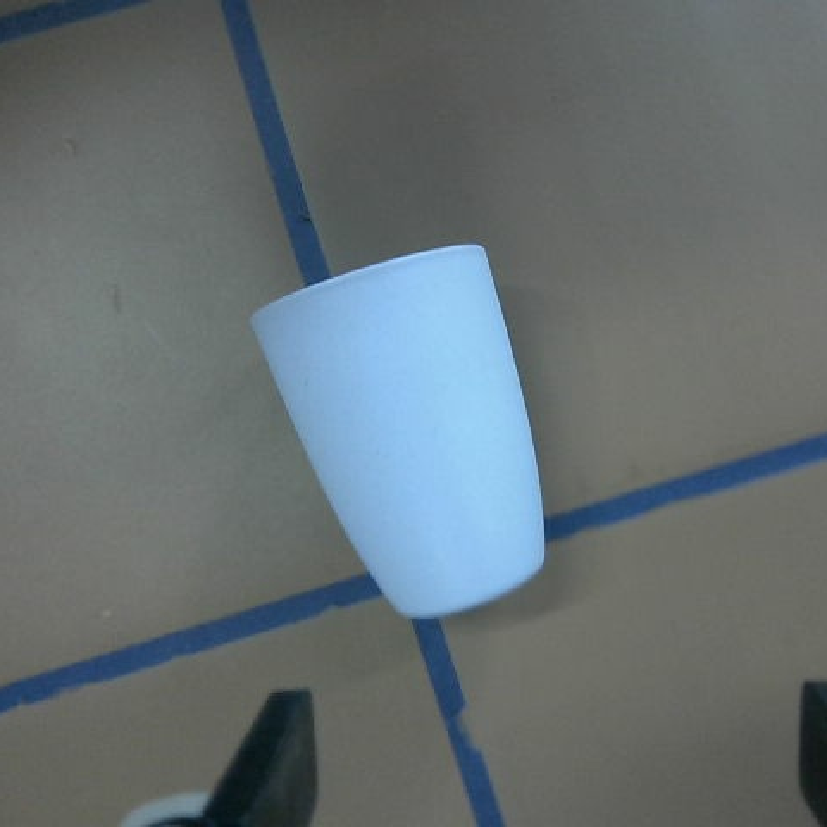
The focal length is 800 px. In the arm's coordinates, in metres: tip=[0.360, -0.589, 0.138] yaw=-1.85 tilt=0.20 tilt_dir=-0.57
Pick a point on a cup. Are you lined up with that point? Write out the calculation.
Cup: pixel (388, 354)
Going straight down, the gripper lands at: (508, 604)
Offset right in the image: about -0.037 m
Offset up in the image: about 0.082 m
Image right, in the arm's axes = (cos(yaw), sin(yaw)) = (cos(-1.85), sin(-1.85)) = (-0.276, -0.961)
Image up, in the arm's axes = (-sin(yaw), cos(yaw)) = (0.961, -0.276)
Move = offset right * image right + offset up * image up = -0.037 * (-0.276, -0.961) + 0.082 * (0.961, -0.276) = (0.089, 0.013) m
Goal = tip + move = (0.360, -0.589) + (0.089, 0.013) = (0.449, -0.576) m
Length of the move = sqrt(0.089^2 + 0.013^2) = 0.090 m
Lined up (within 0.02 m)? 0.090 >= 0.02, so no
